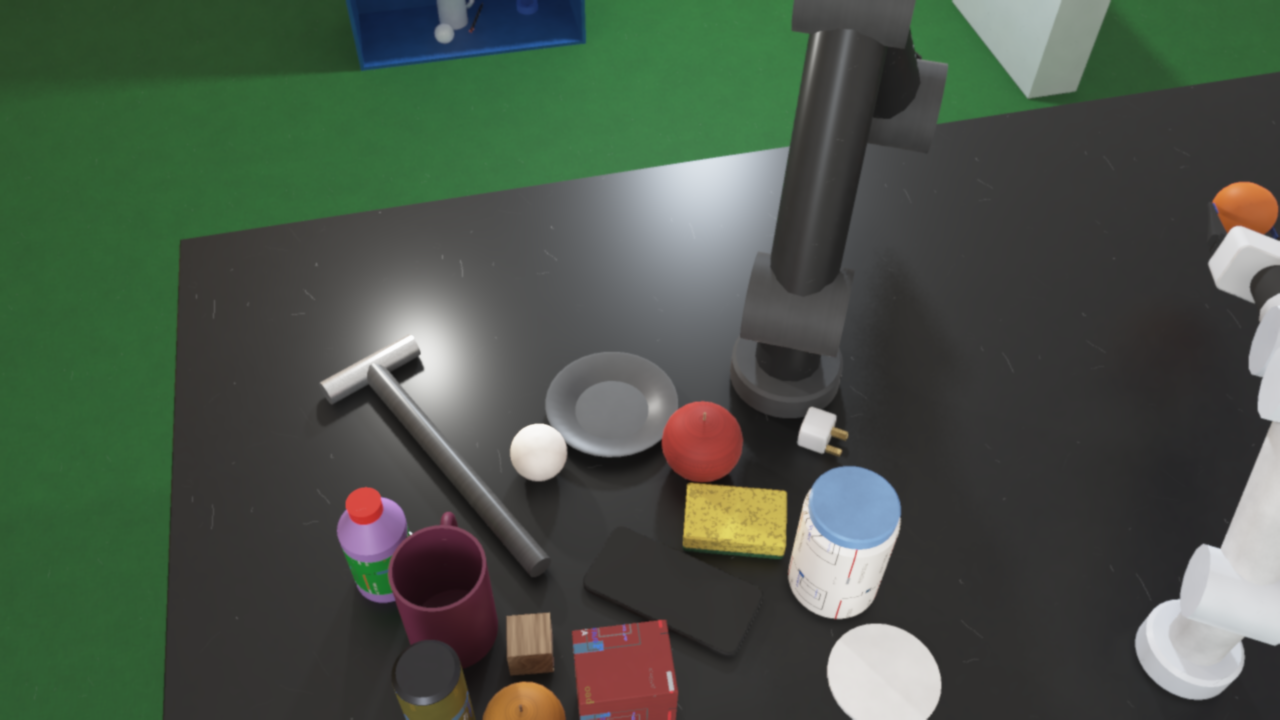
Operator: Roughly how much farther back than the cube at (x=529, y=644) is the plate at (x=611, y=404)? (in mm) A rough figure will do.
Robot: 215 mm
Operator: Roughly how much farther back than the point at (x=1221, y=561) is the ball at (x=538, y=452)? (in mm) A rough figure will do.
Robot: 184 mm
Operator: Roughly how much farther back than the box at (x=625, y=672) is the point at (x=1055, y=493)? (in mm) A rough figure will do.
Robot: 253 mm
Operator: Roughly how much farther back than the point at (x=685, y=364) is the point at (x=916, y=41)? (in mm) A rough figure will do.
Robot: 1492 mm
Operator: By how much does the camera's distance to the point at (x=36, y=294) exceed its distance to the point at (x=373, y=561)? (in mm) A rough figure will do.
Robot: 1157 mm
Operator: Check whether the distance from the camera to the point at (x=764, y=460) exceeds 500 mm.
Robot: yes
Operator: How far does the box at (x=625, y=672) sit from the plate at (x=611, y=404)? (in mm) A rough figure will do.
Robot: 372 mm
